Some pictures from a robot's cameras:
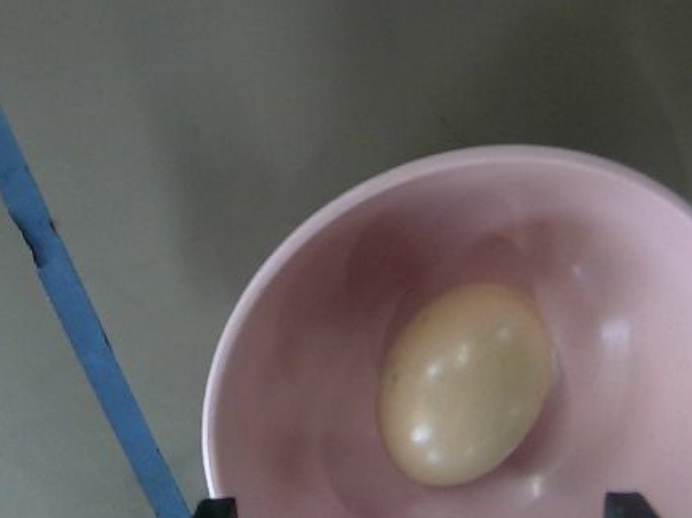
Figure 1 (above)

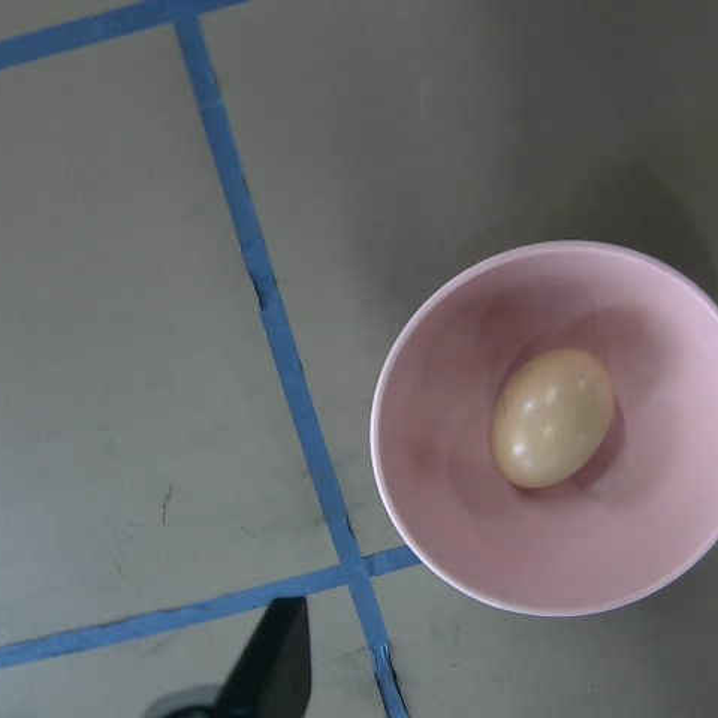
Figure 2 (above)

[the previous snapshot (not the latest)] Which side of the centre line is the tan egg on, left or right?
Right.

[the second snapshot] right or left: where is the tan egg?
Right.

